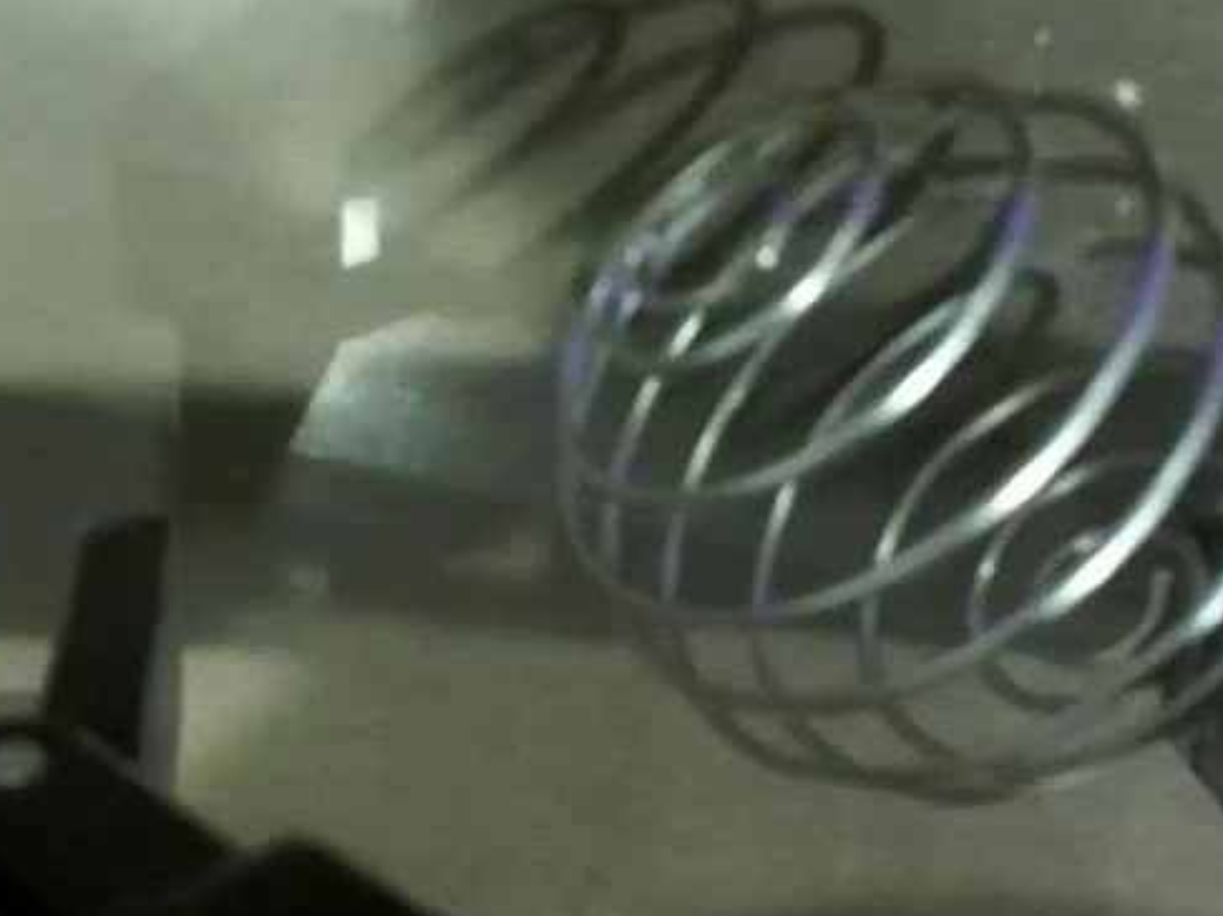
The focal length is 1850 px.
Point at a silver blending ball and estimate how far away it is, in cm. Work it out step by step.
Position in the image: (939, 418)
Edge pixels: (646, 651), (1219, 237)
Apparent span = sqrt((1219 - 646)^2 + (651 - 237)^2) = 707 px
Physical span ≈ 6.2 cm
Depth = focal length * physical span / apparent span = 1850 * 6.2 / 707 = 16.2 cm
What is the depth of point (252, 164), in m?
0.16
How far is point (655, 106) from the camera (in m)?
0.15
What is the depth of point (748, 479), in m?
0.17
